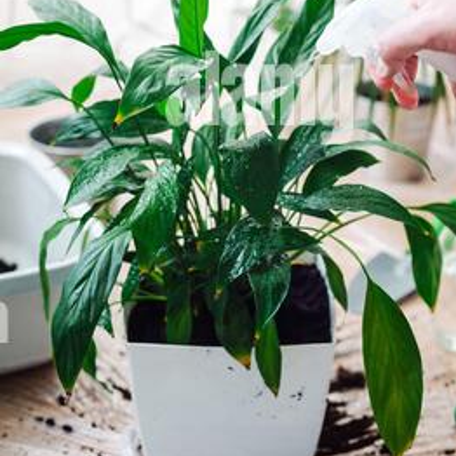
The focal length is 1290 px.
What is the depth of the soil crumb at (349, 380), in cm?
138.8
